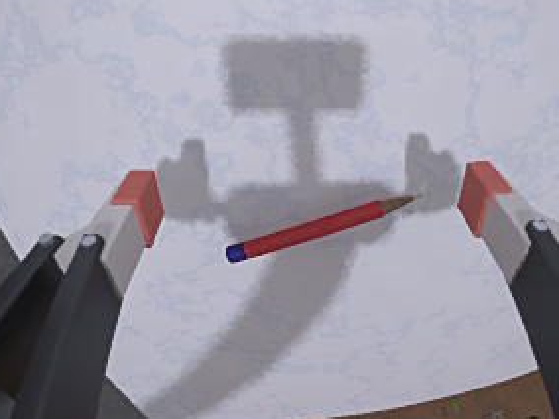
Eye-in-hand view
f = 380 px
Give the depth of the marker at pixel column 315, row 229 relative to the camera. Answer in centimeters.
22.6 centimeters
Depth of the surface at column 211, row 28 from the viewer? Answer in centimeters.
16.7 centimeters
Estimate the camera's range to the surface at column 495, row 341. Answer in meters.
0.331 meters
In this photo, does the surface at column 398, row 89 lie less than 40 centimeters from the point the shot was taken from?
yes
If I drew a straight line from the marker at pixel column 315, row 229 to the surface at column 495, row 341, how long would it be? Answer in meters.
0.257 meters
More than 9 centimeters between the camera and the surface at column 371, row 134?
yes
